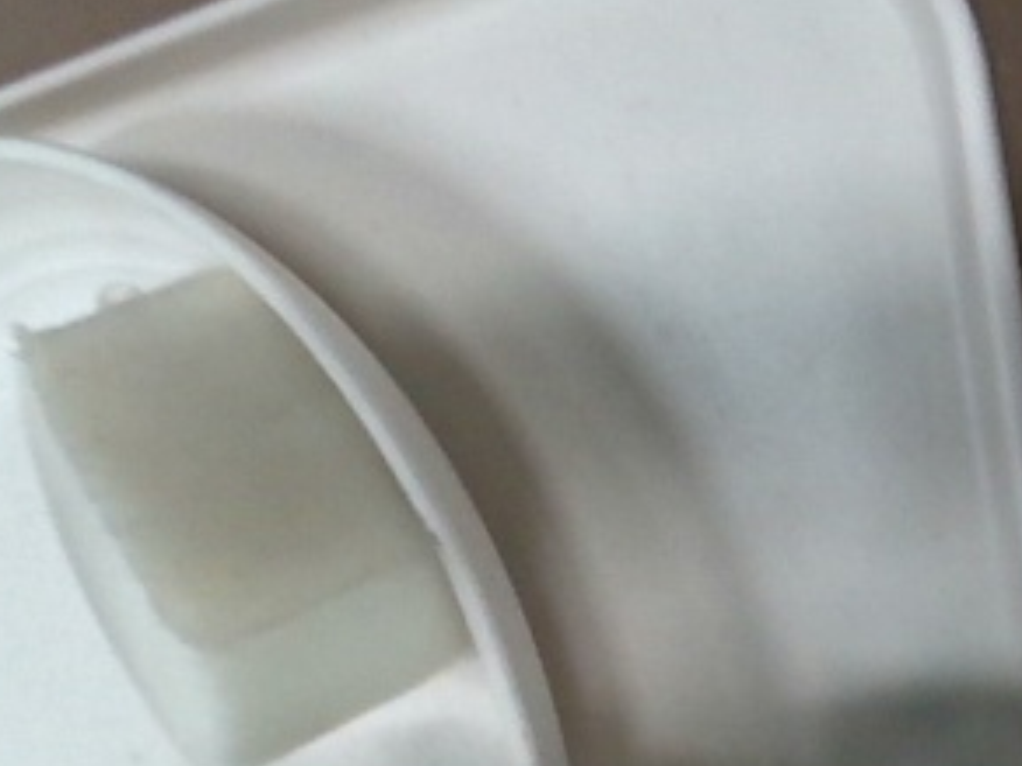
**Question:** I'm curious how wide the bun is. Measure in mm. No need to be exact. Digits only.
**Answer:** 41

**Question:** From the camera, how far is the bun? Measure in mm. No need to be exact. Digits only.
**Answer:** 172

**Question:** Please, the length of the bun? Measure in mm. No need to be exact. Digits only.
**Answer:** 64

